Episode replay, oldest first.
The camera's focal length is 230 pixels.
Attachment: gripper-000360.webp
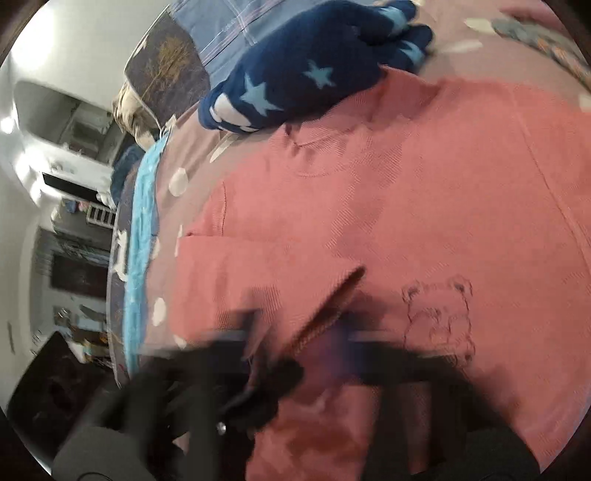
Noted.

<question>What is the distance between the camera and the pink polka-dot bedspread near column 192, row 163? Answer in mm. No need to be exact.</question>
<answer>around 479 mm</answer>
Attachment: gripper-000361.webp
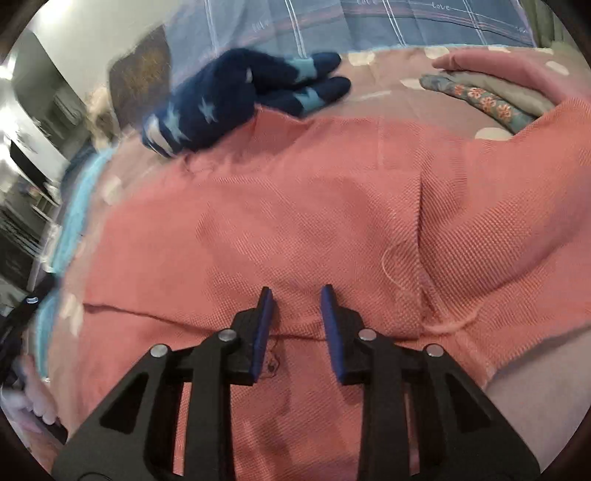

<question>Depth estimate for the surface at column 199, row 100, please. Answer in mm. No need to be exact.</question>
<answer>around 174 mm</answer>
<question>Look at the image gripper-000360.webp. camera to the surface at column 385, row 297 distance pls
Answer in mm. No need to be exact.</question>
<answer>around 126 mm</answer>
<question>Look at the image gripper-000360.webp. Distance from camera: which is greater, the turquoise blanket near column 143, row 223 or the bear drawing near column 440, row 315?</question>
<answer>the turquoise blanket</answer>
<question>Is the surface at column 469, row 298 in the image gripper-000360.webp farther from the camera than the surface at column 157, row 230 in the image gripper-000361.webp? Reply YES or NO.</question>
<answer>NO</answer>
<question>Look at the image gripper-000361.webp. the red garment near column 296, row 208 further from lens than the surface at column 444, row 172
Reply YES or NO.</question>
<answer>YES</answer>
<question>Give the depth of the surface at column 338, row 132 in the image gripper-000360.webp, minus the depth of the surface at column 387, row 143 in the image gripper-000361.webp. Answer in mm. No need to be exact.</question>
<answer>30 mm</answer>
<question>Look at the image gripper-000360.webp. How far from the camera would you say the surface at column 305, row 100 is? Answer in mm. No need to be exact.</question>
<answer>around 172 mm</answer>
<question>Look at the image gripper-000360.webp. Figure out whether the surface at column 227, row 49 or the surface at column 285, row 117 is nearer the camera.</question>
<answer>the surface at column 285, row 117</answer>
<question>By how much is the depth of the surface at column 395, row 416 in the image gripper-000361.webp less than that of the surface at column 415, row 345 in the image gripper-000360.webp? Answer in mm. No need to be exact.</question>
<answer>65 mm</answer>
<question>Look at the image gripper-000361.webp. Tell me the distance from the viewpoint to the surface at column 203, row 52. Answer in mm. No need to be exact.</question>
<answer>around 599 mm</answer>
